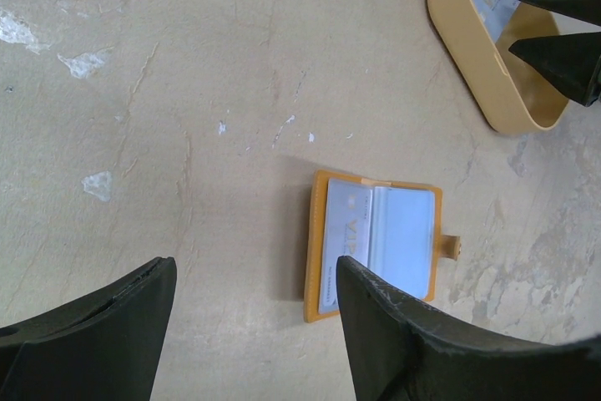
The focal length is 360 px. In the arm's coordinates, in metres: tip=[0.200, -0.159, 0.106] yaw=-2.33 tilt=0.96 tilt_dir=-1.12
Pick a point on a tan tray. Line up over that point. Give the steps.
Tan tray: at (539, 104)
Where the gripper would land: (193, 248)
Offset right in the image: about 0.365 m
Offset up in the image: about 0.143 m
Image right, in the arm's axes = (cos(yaw), sin(yaw)) = (cos(-2.33), sin(-2.33)) = (-0.688, -0.725)
Image up, in the arm's axes = (-sin(yaw), cos(yaw)) = (0.725, -0.688)
Move = offset right * image right + offset up * image up = 0.365 * (-0.688, -0.725) + 0.143 * (0.725, -0.688) = (-0.147, -0.363) m
Target = tip + move = (0.200, -0.159) + (-0.147, -0.363) = (0.053, -0.522) m
Length of the move = sqrt((-0.147)^2 + (-0.363)^2) = 0.392 m
Lined up before moving (within 0.02 m)? 0.392 >= 0.02, so no
